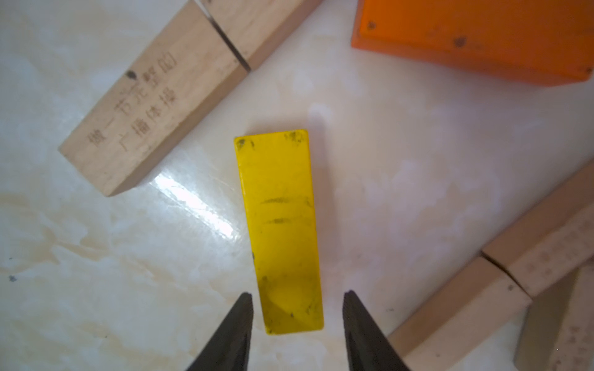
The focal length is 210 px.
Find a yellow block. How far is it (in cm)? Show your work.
Pixel: (283, 224)
Endpoints: (270, 133), (292, 333)
Apparent span = √((292 - 270)² + (333 - 133)²) = 201 px
Physical span ≈ 8.4 cm
Distance = focal length · physical span / apparent span = 210 · 8.4 / 201 = 8.8 cm
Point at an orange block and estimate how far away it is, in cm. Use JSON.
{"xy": [475, 38], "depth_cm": 7.4}
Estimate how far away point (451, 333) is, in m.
0.105
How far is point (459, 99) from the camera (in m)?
0.092
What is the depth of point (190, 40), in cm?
7.3
